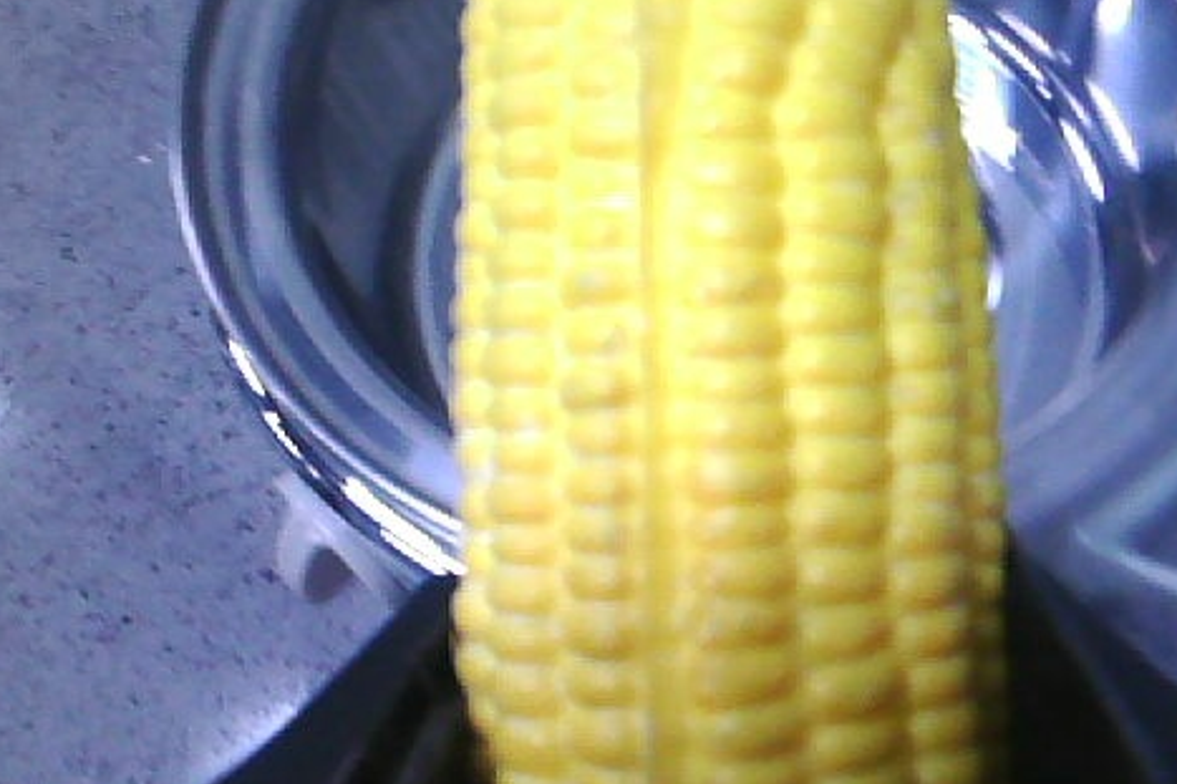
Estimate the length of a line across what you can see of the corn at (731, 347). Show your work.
Physical span ≈ 4.2 cm
Endpoints: (454, 350), (988, 345)
Apparent span = sqrt((988 - 454)^2 + (350 - 345)^2) = 534 px
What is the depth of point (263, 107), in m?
0.276
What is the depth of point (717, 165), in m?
0.089
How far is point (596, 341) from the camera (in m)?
0.088
